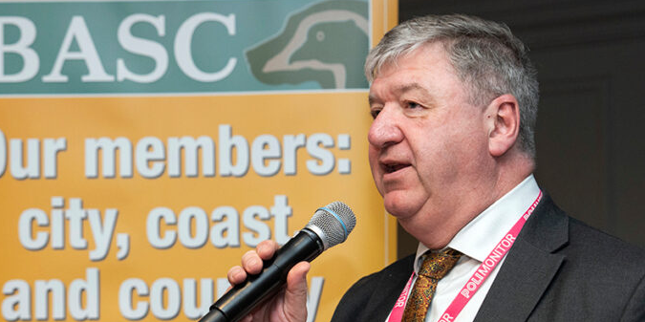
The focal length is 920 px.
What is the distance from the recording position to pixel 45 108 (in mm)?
2190

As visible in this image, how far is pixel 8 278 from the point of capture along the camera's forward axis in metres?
2.16

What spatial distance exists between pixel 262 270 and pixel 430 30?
500 mm

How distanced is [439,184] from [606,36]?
306 centimetres

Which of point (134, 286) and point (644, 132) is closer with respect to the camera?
point (134, 286)

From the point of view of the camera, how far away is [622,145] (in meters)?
4.27

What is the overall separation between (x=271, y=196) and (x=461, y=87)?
797mm

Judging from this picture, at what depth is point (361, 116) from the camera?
222cm

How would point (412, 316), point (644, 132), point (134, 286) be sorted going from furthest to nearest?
1. point (644, 132)
2. point (134, 286)
3. point (412, 316)

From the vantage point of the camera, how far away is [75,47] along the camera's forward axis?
2209mm

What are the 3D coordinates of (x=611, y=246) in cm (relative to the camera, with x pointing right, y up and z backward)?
(43, -13, -140)

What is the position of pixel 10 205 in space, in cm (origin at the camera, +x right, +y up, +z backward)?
(-74, -11, -217)

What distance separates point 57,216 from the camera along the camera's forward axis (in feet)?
7.15

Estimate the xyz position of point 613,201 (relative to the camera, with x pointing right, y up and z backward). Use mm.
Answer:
(1333, -185, -4300)

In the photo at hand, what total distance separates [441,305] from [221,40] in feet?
3.33

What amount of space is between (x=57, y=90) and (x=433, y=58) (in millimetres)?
1049

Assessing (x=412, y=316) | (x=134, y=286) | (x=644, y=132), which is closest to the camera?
(x=412, y=316)

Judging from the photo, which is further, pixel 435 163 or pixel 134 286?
pixel 134 286

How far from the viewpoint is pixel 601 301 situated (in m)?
1.31

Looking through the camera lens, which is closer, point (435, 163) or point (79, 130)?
point (435, 163)

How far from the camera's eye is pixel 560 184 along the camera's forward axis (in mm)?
4464

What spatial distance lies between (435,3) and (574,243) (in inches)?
129

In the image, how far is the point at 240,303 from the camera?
1370 mm
